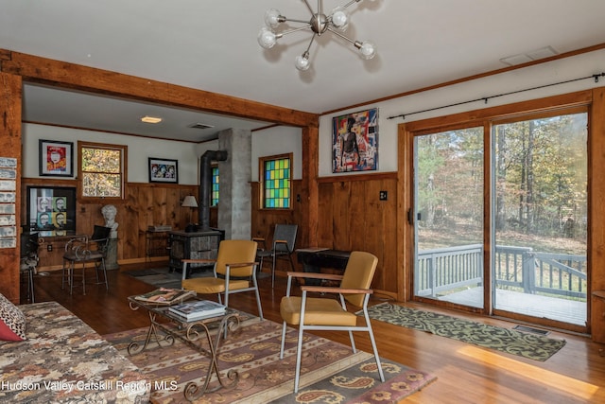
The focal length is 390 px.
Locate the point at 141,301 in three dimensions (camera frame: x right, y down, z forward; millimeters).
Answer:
(-1126, 694, 2734)

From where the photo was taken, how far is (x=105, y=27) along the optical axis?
9.93 feet

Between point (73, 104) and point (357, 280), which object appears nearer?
point (357, 280)

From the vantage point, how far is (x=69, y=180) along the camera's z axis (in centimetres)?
702

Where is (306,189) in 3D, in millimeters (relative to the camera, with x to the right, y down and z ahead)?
(65, -187, 5949)

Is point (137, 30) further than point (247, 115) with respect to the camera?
No

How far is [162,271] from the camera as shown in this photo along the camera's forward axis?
6941 millimetres

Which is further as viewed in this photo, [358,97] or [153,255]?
[153,255]

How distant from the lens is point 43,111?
584cm

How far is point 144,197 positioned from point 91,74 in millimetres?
4338

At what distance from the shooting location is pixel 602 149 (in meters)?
3.36

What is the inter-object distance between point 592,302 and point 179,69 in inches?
174

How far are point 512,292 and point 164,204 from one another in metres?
6.62

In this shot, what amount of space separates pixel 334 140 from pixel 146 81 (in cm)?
260

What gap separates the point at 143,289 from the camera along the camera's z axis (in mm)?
5461

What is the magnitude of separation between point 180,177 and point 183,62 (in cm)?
498

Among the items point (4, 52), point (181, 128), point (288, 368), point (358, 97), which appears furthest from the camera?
point (181, 128)

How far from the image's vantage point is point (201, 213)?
7164 millimetres

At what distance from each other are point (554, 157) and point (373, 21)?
2272mm

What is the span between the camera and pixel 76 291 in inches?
208

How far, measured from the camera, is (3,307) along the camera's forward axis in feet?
7.32

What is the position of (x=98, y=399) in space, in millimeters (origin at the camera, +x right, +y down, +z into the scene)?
(-814, 790, 1564)

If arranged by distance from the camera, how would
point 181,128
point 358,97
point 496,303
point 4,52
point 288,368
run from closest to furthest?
point 288,368
point 4,52
point 496,303
point 358,97
point 181,128
